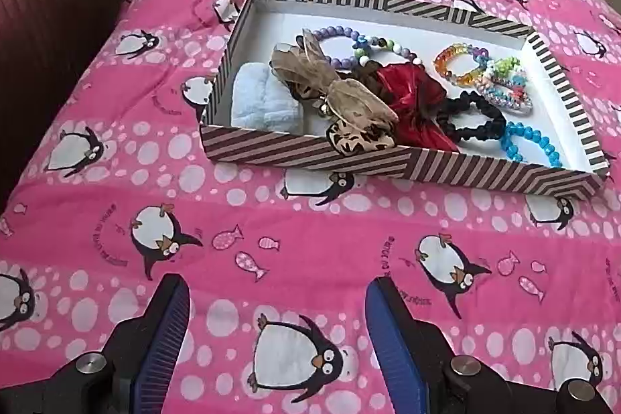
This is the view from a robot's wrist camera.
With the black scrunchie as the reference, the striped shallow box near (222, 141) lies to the left in the picture.
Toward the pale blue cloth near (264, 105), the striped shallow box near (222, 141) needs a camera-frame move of 3 centimetres right, 2 centimetres up and 1 centimetre back.
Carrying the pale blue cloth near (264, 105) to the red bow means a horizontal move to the right in the frame.
